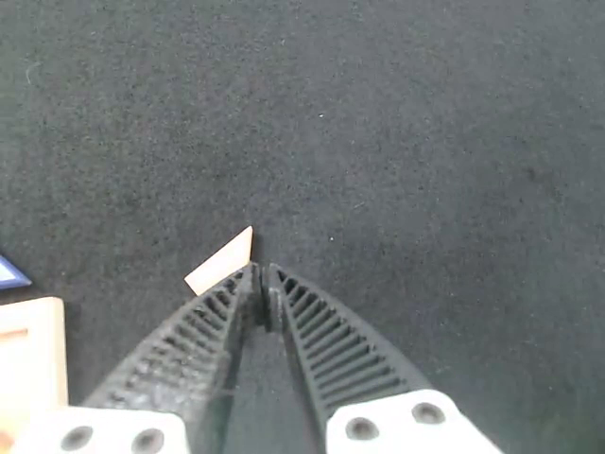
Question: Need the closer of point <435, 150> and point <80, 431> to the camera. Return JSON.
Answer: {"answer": "point <80, 431>"}

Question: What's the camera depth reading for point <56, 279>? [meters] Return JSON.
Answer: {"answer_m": 0.178}

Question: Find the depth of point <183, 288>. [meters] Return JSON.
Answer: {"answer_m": 0.176}

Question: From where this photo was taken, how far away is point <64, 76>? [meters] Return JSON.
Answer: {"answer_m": 0.210}

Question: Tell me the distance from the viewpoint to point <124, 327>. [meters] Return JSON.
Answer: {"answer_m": 0.171}

